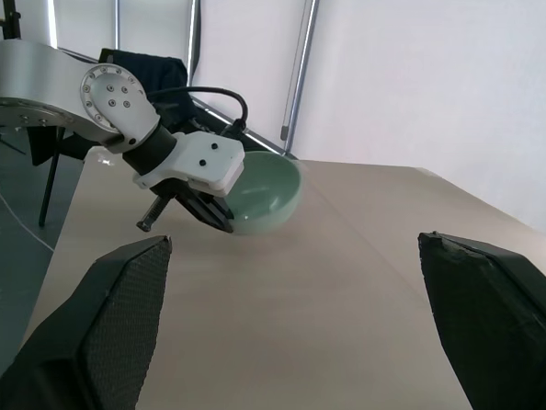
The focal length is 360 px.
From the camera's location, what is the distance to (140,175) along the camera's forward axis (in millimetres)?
317

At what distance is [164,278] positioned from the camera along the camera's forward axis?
9.4 cm

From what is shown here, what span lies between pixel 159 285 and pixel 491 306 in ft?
0.244

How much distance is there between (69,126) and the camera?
0.273m

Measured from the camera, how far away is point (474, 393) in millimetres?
76

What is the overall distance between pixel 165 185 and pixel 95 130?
73 millimetres

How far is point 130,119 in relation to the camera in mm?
287

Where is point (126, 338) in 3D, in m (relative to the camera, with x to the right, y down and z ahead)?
(-0.029, 0.026, 0.069)

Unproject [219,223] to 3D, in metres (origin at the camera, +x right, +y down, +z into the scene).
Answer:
(-0.056, 0.020, 0.375)

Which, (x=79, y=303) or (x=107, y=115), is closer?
(x=79, y=303)

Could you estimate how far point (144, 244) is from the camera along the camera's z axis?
0.091m

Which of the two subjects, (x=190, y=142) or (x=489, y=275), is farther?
(x=190, y=142)

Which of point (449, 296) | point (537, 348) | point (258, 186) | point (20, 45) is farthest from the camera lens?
point (258, 186)

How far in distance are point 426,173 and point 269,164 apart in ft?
1.800

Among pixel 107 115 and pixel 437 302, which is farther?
pixel 107 115

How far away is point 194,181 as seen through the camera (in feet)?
1.000

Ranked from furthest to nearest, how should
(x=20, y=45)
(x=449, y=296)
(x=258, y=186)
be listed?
1. (x=258, y=186)
2. (x=20, y=45)
3. (x=449, y=296)

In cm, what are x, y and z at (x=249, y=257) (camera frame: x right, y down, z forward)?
(-2.6, 5.8, 39.9)

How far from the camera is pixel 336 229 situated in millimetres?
514

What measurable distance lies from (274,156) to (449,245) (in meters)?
0.374

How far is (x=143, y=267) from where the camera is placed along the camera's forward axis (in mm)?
81

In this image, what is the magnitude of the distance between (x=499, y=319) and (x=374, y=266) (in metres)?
0.385
